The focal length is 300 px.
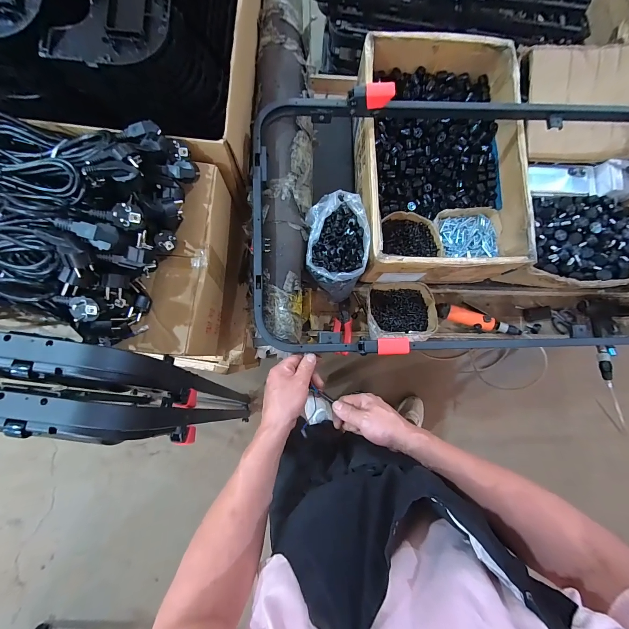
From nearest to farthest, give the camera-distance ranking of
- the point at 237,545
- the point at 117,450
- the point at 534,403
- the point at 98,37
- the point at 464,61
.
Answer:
the point at 237,545
the point at 98,37
the point at 464,61
the point at 117,450
the point at 534,403

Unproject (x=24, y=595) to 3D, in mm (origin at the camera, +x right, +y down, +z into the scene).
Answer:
(-1273, 1233, 1324)

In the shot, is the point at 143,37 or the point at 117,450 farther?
the point at 117,450

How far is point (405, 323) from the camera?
73.6 centimetres

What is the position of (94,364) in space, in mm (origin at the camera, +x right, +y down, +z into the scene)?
(-285, 65, 389)

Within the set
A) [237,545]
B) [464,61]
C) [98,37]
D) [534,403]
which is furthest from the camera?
[534,403]

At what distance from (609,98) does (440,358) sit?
3.230 ft

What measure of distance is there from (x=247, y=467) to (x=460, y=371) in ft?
4.024

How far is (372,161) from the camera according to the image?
0.630m

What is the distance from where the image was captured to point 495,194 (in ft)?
2.432

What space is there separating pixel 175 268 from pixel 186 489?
1313 mm

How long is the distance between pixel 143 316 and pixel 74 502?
141.8cm

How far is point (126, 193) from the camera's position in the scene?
17.56 inches

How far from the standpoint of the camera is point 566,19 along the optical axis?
54.38 inches

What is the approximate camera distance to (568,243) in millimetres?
695

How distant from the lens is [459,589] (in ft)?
0.801

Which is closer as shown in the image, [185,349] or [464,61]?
[185,349]

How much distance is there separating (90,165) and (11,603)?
1.994 m

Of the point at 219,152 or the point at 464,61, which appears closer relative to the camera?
the point at 219,152

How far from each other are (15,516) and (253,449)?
1.577 m

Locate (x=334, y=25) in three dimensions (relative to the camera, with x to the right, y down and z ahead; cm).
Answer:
(7.6, -113.2, 118.1)

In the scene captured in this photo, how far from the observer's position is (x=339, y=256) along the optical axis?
24.26 inches

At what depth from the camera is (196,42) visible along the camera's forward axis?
49.8 centimetres
